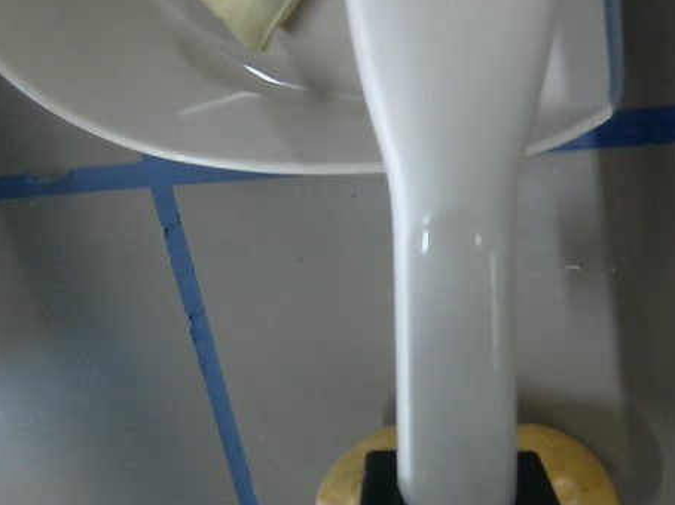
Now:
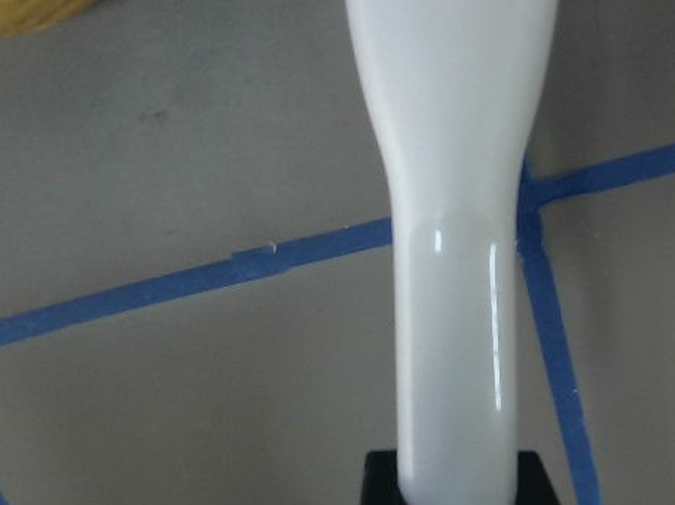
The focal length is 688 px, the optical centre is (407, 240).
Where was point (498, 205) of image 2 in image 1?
moved
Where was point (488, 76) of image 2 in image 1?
moved
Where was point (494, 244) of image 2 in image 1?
moved
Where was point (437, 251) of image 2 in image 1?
moved
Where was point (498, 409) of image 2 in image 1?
moved
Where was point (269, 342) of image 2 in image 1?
out of view
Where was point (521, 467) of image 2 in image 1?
on the gripper
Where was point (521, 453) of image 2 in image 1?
on the gripper
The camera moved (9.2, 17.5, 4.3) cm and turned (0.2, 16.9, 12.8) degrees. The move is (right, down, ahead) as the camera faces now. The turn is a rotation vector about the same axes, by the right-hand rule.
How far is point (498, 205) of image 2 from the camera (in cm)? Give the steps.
Match in image 1: it moved, so can't triangulate
Estimated depth ≈ 11.4 cm
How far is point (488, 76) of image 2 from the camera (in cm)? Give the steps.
Match in image 1: it moved, so can't triangulate
Estimated depth ≈ 10.9 cm
